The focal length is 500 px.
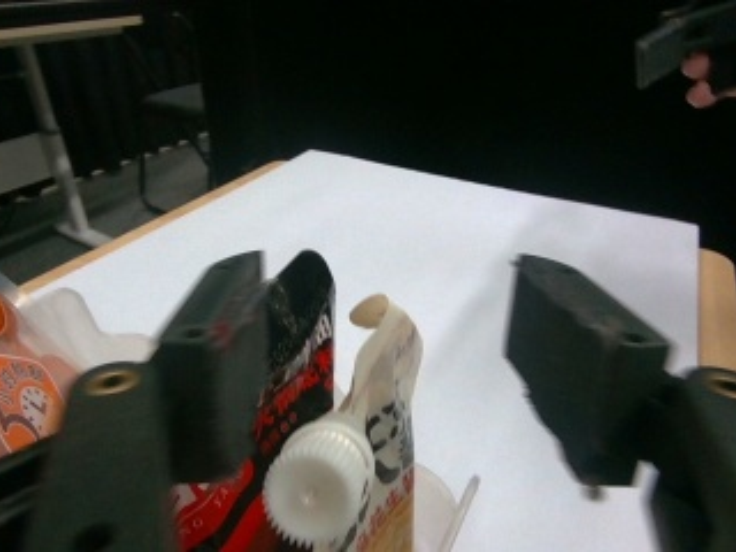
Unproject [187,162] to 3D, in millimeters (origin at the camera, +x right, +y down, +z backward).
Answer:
(-891, -561, -2414)

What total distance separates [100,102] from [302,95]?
1.217 m

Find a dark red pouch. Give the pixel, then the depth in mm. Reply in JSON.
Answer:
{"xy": [307, 346], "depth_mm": 170}

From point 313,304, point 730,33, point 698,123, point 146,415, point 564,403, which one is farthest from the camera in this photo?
point 698,123

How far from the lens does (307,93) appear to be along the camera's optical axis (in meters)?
1.468

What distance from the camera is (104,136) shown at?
2217 millimetres

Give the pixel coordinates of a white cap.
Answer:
(320, 484)

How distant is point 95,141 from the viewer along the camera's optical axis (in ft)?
7.188

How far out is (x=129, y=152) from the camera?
2.356 m

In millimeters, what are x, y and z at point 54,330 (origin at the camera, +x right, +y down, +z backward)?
(-172, 30, -264)

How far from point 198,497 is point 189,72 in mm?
2738

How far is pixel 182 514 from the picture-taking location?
0.400ft

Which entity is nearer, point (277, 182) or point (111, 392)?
point (111, 392)

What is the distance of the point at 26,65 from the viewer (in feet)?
4.714

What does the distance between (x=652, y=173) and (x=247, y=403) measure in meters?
1.221

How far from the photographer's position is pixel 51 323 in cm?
26.3

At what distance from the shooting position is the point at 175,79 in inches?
96.55

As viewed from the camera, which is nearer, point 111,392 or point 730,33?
point 111,392

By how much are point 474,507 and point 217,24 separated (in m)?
1.482
